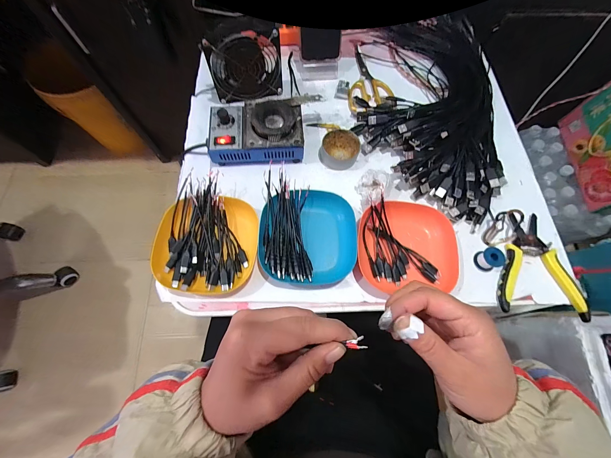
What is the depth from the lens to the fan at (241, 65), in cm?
44.7
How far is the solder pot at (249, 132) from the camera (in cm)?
43.4
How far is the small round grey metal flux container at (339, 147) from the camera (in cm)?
45.0
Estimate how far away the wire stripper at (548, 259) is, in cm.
39.3
